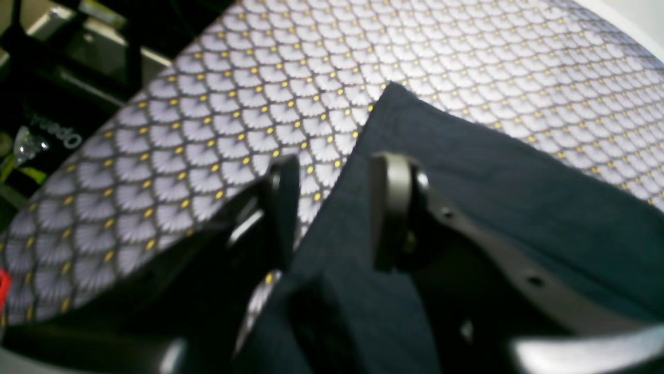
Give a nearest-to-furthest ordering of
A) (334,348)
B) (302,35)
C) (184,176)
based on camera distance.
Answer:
(334,348), (184,176), (302,35)

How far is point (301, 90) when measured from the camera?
0.32m

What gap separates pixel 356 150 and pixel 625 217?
0.28 m

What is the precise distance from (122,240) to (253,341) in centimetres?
13.6

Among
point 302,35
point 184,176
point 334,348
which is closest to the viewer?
point 334,348

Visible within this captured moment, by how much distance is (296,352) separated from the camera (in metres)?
0.21

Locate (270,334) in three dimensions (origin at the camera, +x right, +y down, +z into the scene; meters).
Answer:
(-0.051, 0.108, 0.211)

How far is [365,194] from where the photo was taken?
26.8 centimetres

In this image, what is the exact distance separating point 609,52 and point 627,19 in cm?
11.5

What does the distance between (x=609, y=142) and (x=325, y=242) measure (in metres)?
0.36

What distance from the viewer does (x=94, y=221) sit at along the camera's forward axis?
0.763 ft

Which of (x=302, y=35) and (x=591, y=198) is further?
(x=302, y=35)

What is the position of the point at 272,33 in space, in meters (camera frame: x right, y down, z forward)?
(-0.081, -0.193, 0.347)

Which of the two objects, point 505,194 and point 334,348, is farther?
point 505,194

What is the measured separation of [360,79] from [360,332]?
0.871 ft

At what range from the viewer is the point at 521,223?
0.27 meters

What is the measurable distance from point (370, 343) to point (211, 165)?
0.21 m

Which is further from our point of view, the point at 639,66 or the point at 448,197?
the point at 639,66

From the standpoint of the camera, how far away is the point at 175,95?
11.49 inches

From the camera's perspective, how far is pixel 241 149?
276 mm

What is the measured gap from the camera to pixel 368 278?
0.774ft

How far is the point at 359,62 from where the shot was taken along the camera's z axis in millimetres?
343

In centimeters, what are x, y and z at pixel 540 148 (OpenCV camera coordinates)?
(22.6, -4.6, 31.3)
